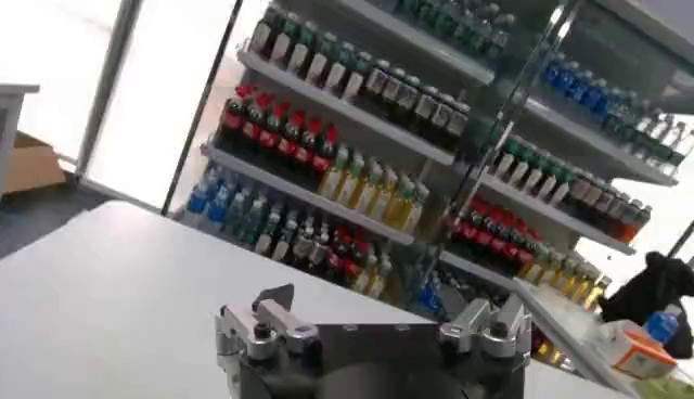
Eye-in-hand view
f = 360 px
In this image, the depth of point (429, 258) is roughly 53.7 inches.
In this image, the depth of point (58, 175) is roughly 67.3 inches.
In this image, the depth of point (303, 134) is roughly 52.7 inches.
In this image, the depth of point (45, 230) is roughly 57.9 inches.
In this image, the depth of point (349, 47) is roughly 51.2 inches.
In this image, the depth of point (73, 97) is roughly 70.5 inches.
